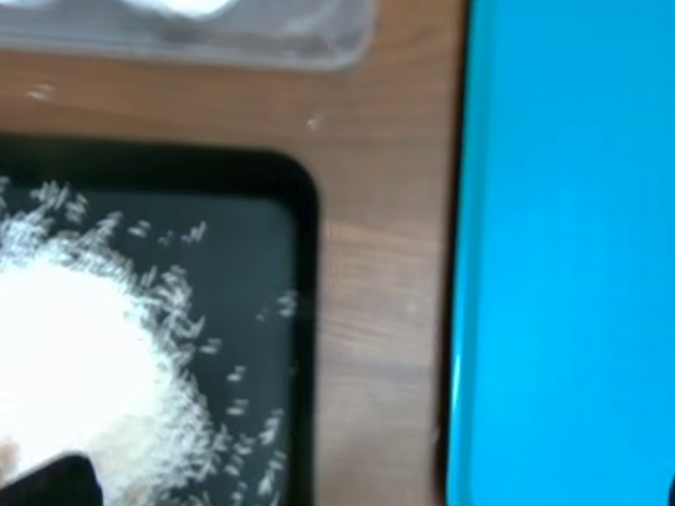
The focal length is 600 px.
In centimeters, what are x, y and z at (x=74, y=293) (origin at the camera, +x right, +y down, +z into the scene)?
(-12.1, 1.9, 28.7)

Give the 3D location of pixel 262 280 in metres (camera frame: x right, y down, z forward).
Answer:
(-0.036, 0.014, 0.296)

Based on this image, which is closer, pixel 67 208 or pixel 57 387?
pixel 57 387

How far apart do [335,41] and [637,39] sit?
184 mm

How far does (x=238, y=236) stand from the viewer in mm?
300

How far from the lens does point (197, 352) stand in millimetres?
285

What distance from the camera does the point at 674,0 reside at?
359mm

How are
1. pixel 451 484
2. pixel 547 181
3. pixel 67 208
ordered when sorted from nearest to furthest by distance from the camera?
pixel 451 484, pixel 67 208, pixel 547 181

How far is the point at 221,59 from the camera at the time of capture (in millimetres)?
323

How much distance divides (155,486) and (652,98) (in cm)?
33.9

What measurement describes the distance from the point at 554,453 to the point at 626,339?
7.3cm

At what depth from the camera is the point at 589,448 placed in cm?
28.8

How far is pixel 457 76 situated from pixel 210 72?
134 millimetres

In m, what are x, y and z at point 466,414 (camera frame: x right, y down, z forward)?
(0.062, 0.078, 0.282)

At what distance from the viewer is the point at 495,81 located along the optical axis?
1.093ft

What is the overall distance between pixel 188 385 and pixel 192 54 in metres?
0.169

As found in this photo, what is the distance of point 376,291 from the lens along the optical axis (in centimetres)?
30.1

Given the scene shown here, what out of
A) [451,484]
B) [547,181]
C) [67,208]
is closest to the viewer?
[451,484]

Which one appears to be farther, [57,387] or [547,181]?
[547,181]

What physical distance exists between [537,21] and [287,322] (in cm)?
22.8

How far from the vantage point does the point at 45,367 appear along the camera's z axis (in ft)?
0.911

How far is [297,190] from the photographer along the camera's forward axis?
29.2cm
